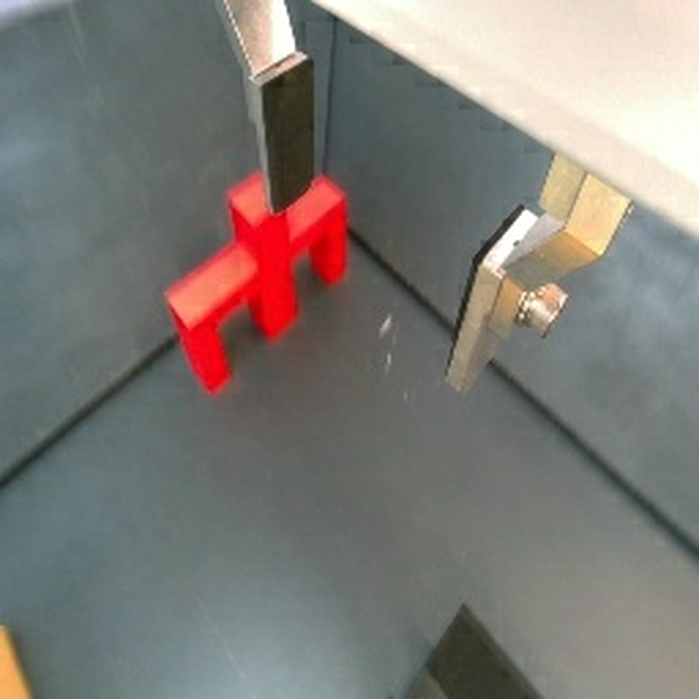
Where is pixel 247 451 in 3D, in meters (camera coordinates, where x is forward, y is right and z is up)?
(0.328, -0.072, -0.057)

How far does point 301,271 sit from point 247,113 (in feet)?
0.397

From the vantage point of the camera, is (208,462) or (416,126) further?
(416,126)

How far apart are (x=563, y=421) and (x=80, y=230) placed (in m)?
0.391

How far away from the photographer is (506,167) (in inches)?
13.96

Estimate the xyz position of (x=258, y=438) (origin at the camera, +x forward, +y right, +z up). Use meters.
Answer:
(0.333, -0.065, -0.050)

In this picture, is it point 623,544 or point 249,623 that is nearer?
point 249,623

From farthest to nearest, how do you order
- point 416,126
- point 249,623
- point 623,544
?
1. point 416,126
2. point 623,544
3. point 249,623

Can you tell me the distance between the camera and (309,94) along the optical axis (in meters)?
0.134

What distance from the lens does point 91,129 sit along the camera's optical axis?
32.9 cm

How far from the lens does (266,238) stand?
1.028 feet

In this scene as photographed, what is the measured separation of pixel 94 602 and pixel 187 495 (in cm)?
7.4

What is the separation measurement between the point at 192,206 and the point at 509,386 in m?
0.295

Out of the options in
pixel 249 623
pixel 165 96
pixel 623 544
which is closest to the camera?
pixel 249 623

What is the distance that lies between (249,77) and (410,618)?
251mm

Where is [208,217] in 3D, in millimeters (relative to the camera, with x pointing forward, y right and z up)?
(382, -118, 91)

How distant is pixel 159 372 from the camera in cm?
36.0

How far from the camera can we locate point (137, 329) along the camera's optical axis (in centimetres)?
35.3

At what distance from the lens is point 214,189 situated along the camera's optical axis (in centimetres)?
38.4

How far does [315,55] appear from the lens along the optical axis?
43.4 cm

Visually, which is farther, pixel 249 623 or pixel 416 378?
pixel 416 378

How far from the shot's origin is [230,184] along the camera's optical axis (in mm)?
392

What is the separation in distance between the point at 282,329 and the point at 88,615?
0.211m
